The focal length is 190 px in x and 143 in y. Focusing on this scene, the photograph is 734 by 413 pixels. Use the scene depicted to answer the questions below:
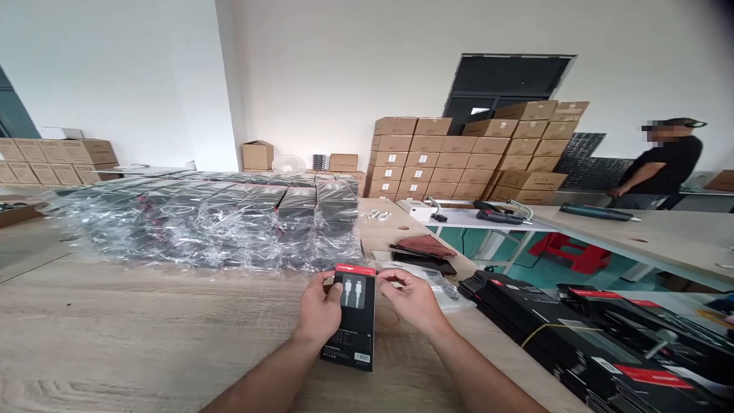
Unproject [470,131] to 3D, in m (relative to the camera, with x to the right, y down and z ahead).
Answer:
(1.148, -1.175, 2.660)

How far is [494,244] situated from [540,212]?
0.38 metres

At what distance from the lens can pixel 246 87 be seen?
1731mm

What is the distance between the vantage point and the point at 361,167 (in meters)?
2.69

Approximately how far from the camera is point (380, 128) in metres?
2.25

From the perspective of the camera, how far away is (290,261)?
44.2 centimetres

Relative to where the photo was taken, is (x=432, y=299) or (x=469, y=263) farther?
(x=469, y=263)

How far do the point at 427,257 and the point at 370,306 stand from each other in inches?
14.20

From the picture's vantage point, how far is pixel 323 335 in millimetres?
268

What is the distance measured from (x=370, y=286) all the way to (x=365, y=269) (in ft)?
0.13

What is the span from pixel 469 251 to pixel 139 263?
2.91 m

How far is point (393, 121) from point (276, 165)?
1443 mm

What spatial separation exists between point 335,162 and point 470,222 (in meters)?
1.72

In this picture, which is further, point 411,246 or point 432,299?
point 411,246

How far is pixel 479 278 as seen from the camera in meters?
0.51

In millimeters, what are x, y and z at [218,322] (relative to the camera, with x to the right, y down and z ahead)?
(-280, 298, 305)

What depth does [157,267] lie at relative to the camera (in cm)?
37.6

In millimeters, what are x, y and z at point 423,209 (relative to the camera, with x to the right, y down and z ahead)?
(271, 19, 1119)

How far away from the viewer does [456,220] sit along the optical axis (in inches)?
48.43

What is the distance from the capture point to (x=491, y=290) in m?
0.48
